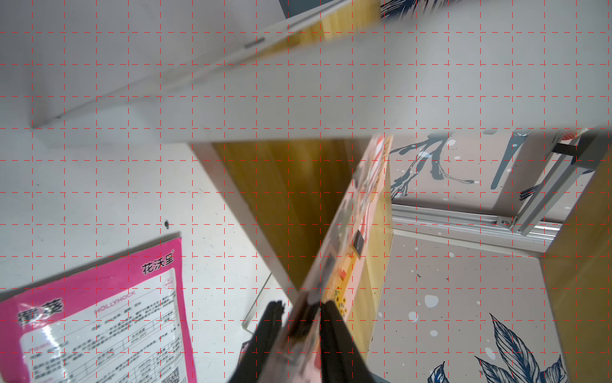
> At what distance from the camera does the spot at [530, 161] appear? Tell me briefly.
Close to 45.0cm.
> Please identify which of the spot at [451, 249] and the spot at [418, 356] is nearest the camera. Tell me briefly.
The spot at [418, 356], by the look of it.
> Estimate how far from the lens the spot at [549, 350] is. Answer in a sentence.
The spot at [549, 350] sits about 44.8cm away.
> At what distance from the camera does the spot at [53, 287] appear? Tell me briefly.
Somewhere near 14.1cm.
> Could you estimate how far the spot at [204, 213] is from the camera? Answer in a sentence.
It's 23.4cm away.
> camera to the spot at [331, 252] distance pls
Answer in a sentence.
The spot at [331, 252] sits about 9.9cm away.
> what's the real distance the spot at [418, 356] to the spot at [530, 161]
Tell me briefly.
roughly 48.7cm
